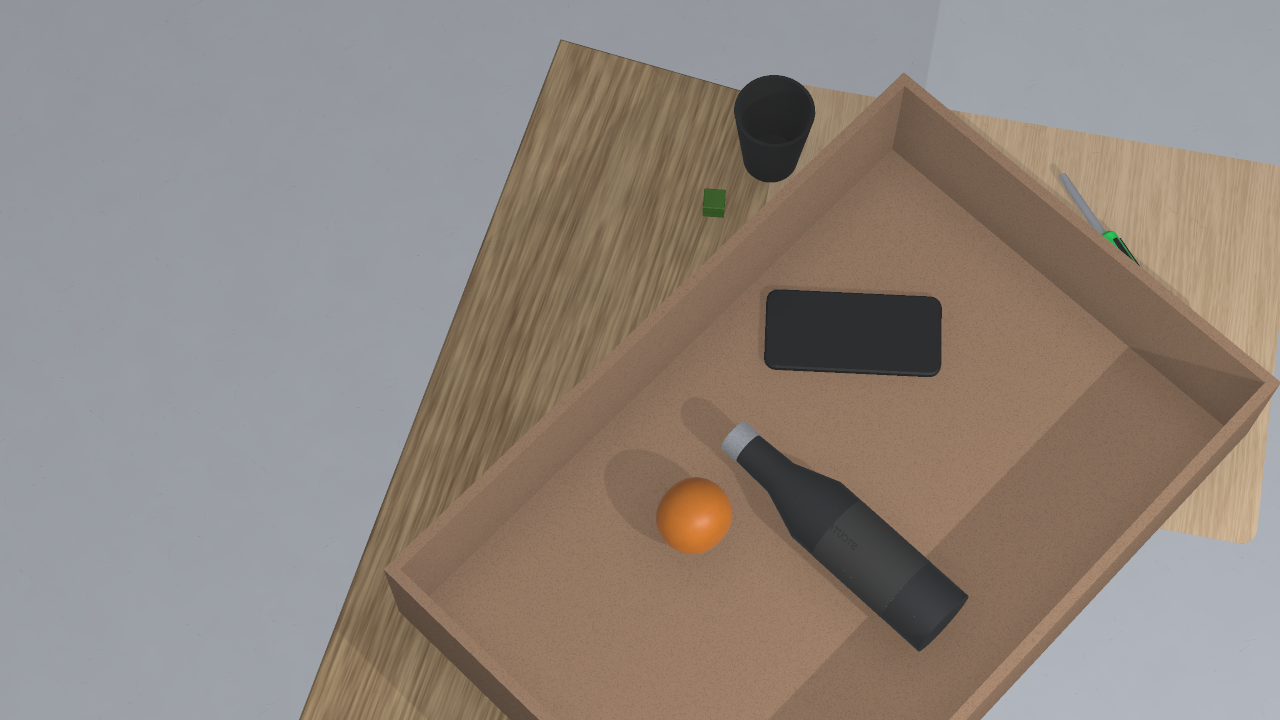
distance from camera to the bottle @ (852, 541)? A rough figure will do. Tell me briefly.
It's about 1.9m away.

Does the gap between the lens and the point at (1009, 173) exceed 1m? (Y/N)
Y

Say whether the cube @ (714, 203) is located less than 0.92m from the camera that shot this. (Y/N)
N

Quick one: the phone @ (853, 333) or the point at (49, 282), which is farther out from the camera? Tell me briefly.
The point at (49, 282) is more distant.

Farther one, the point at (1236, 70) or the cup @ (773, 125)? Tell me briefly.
I think the point at (1236, 70).

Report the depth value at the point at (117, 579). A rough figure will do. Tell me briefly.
Roughly 2.8m from the viewpoint.

